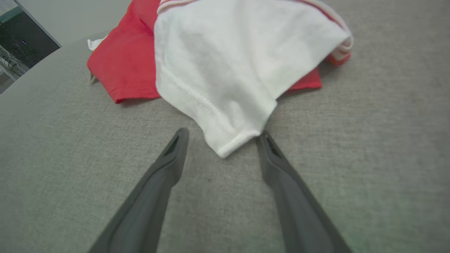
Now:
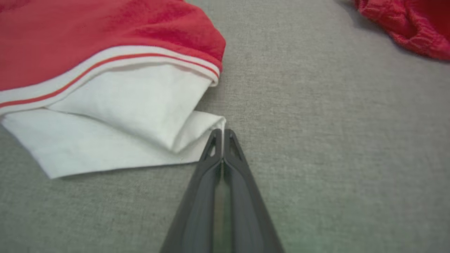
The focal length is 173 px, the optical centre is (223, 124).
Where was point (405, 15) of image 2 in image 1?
out of view
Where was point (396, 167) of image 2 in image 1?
out of view
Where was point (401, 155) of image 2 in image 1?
out of view
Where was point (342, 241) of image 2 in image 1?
out of view
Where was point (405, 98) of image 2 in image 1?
out of view
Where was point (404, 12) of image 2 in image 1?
out of view
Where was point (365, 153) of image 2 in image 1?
out of view
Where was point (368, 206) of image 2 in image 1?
out of view
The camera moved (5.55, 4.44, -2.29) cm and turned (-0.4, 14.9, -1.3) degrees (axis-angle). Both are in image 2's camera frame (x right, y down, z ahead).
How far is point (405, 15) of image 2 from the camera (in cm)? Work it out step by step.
Match in image 1: out of view, so can't triangulate
Depth ≈ 14.2 cm
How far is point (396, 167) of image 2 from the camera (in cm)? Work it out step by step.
Match in image 1: out of view, so can't triangulate
Depth ≈ 9.0 cm
